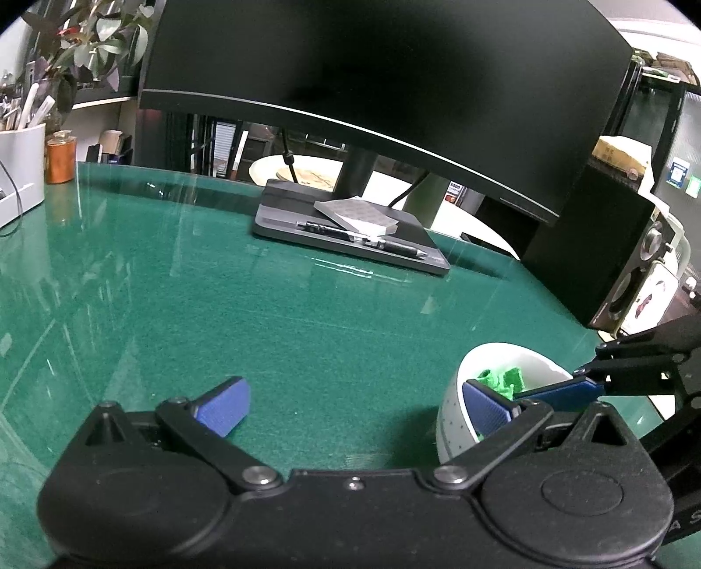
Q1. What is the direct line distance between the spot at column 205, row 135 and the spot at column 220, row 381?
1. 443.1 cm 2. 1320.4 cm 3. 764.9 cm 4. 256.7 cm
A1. 4

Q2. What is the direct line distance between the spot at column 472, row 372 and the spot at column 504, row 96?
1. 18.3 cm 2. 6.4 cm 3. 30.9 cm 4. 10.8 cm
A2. 3

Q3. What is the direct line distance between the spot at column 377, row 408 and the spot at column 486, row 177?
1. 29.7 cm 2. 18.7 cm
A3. 1

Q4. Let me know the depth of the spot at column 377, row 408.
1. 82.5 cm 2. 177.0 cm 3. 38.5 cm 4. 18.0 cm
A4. 4

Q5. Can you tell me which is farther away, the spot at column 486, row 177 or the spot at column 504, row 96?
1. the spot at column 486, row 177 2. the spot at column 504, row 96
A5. 1

